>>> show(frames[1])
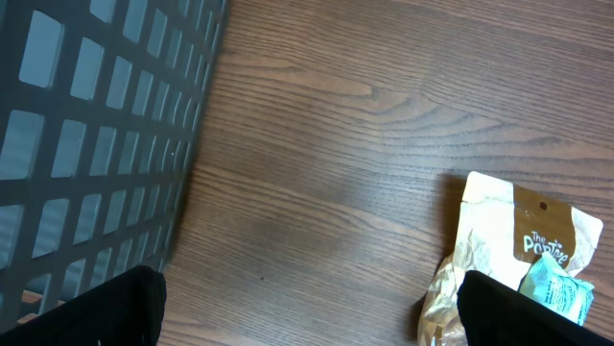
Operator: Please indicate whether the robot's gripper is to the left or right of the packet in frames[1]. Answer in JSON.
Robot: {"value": "left"}
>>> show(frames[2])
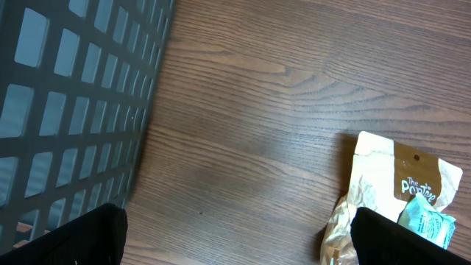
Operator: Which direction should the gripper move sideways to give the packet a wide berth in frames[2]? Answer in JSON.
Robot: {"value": "left"}
